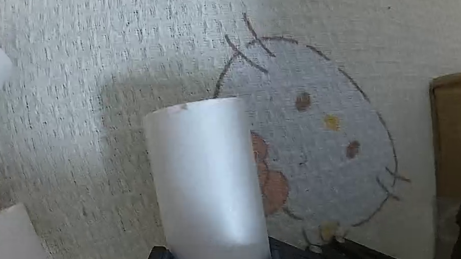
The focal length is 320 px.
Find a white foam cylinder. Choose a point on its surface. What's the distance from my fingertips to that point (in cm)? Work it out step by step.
Where the fingertips would meet: pixel (225, 258), depth: about 13.1 cm
White foam cylinder: pixel (200, 145), depth: about 10.4 cm
Ahead = object depth - fingertip depth = 10.4 - 13.1 = -2.7 cm
Right of the fingertips: about -0.8 cm
Down from the fingertips: about -4.5 cm
Distance = sqrt(ahead^2 + right^2 + down^2) = sqrt((-2.7)^2 + (-0.8)^2 + (-4.5)^2) = 5.3 cm
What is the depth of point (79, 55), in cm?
13.3
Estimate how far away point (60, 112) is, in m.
0.133
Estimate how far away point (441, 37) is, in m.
0.199
